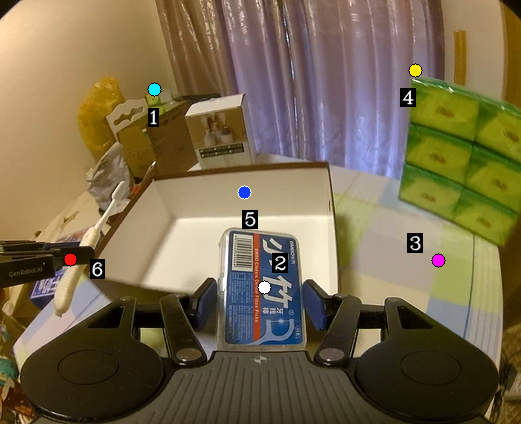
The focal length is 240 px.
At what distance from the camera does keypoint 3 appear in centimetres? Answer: approximately 32.6 cm
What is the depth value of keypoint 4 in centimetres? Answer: approximately 81.4 cm
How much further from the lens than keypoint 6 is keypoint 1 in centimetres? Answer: approximately 142.0 cm
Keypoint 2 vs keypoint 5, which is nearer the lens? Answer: keypoint 2
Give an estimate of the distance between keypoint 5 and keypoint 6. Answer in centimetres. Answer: approximately 31.7 cm
